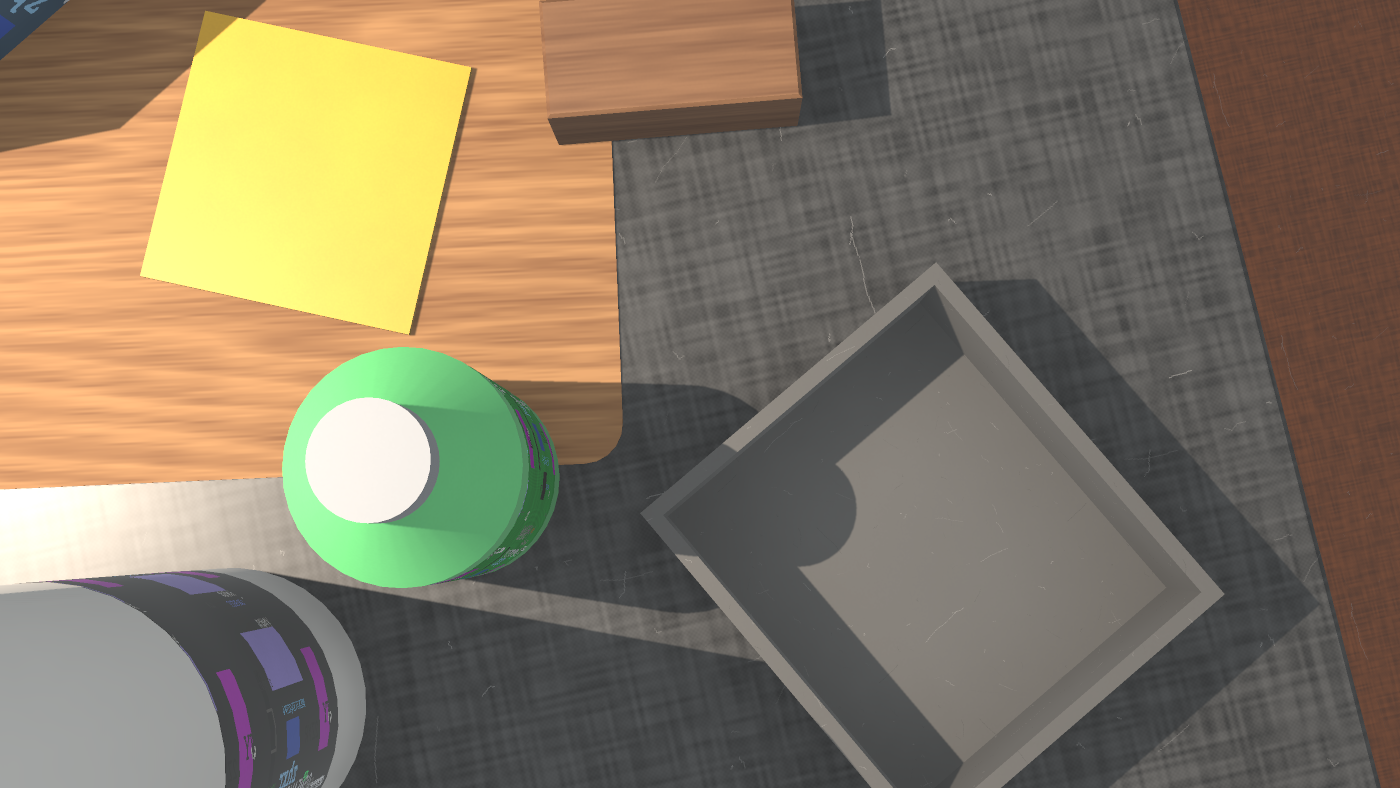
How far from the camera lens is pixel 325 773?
50.6cm

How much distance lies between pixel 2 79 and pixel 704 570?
0.284m

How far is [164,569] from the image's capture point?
21.86 inches

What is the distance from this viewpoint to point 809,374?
0.513 metres

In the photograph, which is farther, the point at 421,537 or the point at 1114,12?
the point at 1114,12

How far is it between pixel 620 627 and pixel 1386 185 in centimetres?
99.0

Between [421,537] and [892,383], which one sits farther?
[892,383]

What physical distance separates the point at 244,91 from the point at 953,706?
302mm

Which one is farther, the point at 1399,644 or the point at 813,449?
the point at 1399,644

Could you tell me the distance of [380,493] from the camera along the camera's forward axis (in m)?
0.411

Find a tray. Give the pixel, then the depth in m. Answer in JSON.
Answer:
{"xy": [931, 549], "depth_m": 0.549}

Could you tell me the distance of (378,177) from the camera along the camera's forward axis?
1.840 ft

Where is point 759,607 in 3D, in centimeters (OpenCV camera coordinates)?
(1.9, 6.8, 54.8)

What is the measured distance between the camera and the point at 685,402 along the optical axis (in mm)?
557

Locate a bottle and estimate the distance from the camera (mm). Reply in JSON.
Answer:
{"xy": [417, 470], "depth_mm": 411}

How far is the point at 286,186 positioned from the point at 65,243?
7.5 centimetres

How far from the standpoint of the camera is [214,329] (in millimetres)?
560

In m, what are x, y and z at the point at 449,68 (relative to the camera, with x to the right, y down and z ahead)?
(-0.082, -0.106, 0.563)

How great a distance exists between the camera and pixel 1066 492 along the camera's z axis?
1.803 feet
